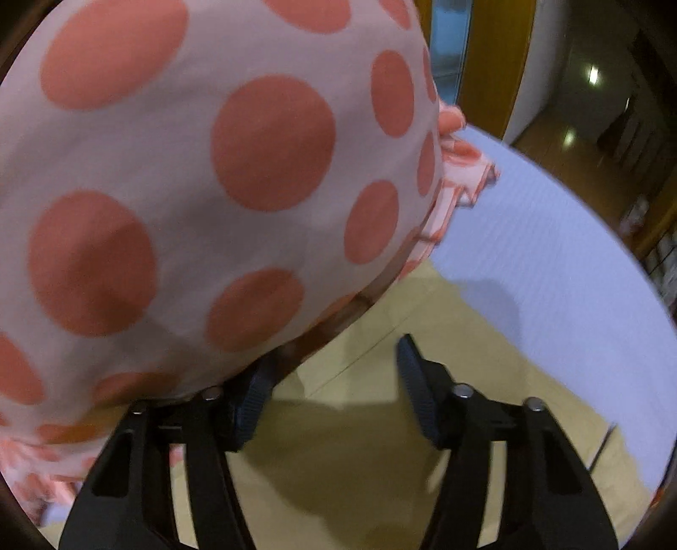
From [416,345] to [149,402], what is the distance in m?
0.105

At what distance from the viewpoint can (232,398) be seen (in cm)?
7.3

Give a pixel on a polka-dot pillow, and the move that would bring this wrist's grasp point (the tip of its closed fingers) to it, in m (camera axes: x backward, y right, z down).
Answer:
[191, 191], offset (0.088, -0.028, -0.052)

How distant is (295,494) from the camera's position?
8.0 centimetres

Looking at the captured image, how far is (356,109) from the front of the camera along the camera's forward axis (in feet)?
0.192

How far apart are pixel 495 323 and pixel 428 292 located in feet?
0.136

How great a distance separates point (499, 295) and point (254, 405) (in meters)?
0.132

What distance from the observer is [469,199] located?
154 millimetres

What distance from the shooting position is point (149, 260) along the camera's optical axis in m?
0.041

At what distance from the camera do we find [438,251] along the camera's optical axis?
0.466 ft

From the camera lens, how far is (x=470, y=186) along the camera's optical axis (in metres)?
0.151

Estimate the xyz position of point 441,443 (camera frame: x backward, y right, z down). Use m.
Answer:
(-0.063, 0.032, 0.052)

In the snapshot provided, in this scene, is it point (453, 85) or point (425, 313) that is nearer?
point (425, 313)

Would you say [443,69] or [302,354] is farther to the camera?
[443,69]

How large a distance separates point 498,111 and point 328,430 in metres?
1.439

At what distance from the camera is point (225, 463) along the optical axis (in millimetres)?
48

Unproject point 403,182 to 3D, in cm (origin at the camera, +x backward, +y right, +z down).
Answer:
(-8.7, 2.3, -3.3)

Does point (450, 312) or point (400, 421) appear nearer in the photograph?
point (400, 421)
